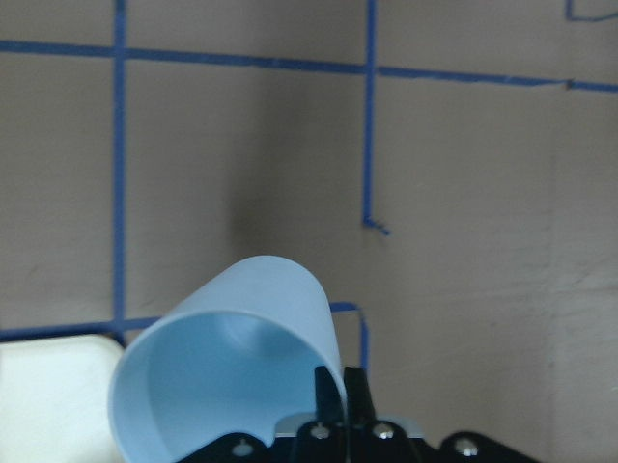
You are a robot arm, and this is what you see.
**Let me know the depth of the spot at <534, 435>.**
The camera is 53.8 centimeters from the spot at <534, 435>.

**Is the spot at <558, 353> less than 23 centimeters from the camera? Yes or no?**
no

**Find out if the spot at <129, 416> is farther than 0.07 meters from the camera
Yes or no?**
yes

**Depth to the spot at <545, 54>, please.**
Around 51.7 centimeters.

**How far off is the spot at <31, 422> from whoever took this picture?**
About 39.0 centimeters from the camera.

